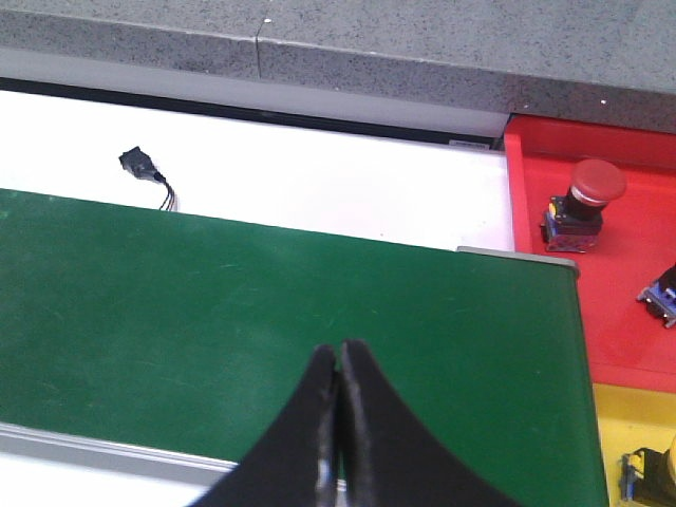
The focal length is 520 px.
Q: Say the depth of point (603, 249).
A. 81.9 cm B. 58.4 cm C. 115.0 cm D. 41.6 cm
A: D
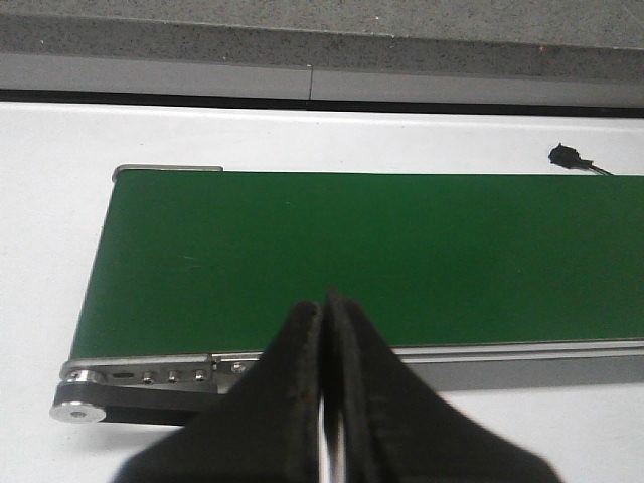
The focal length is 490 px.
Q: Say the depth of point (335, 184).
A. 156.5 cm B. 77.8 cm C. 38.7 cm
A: C
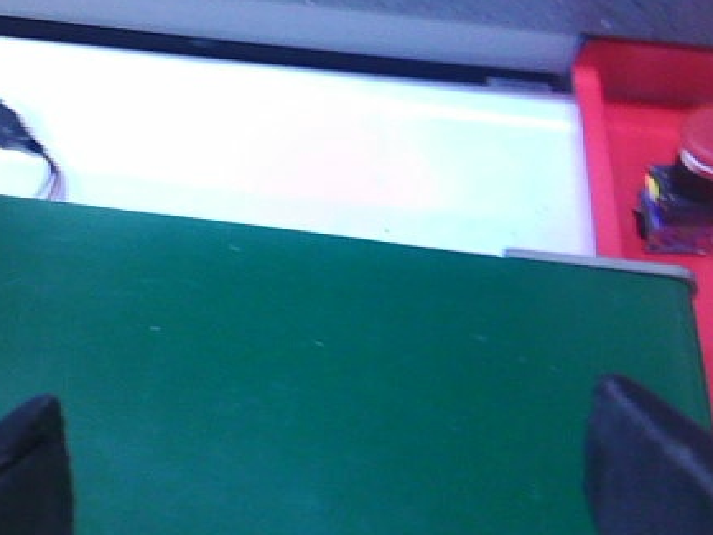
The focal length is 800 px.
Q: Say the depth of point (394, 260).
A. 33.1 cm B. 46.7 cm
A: A
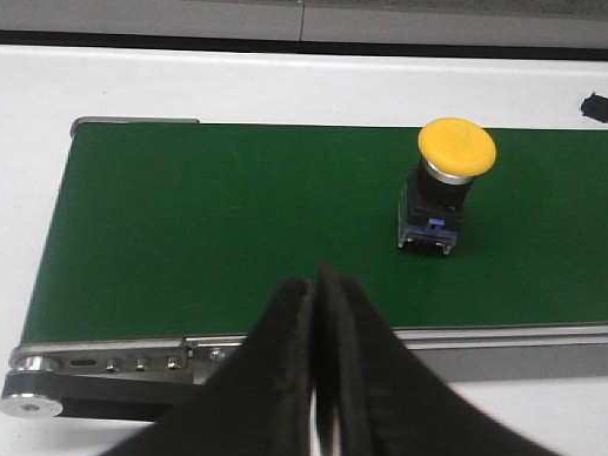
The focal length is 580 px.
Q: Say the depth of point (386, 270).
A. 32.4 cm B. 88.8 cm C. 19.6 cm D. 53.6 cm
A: A
